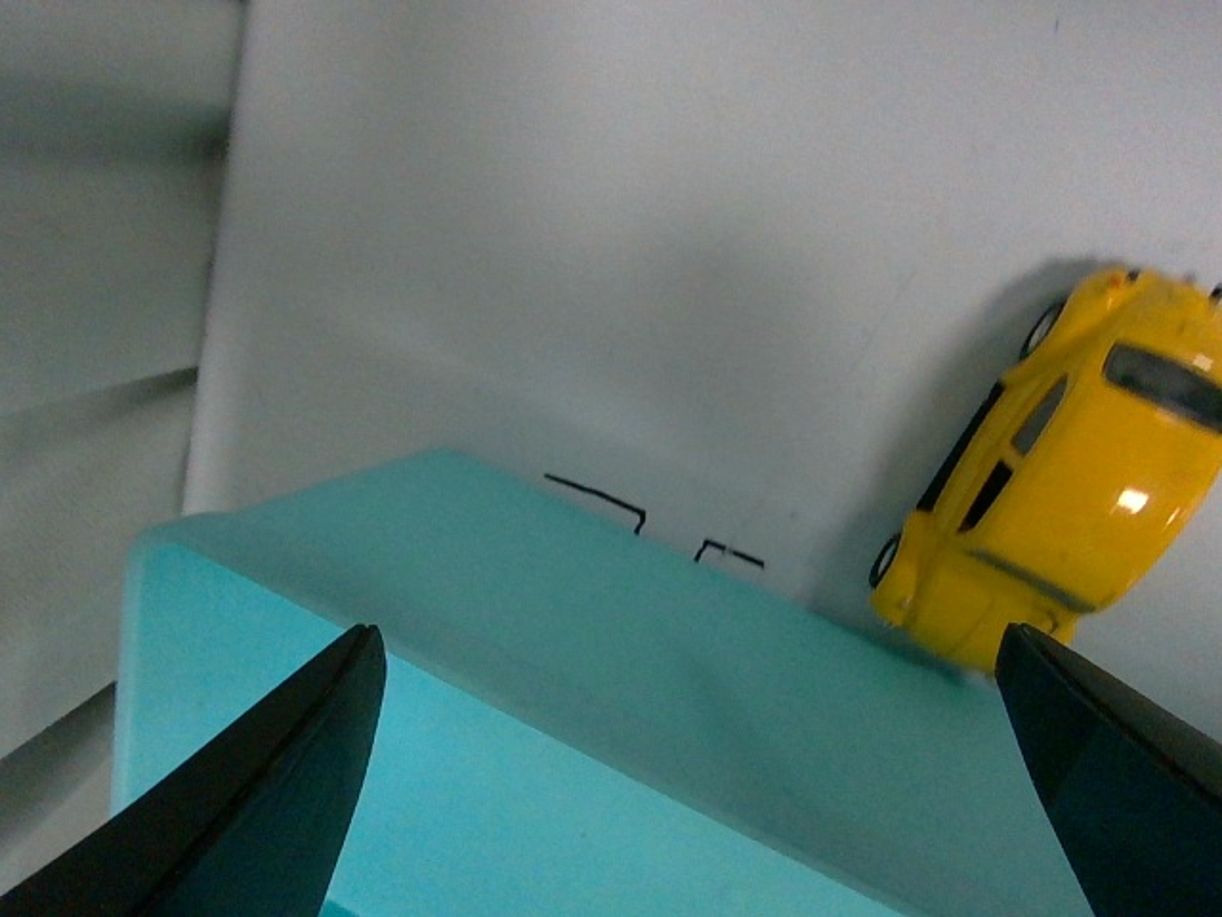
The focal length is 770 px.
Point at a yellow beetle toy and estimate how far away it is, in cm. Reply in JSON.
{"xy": [1054, 480], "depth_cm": 14.9}
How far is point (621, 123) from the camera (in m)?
0.198
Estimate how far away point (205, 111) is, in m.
0.210
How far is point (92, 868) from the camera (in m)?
0.060
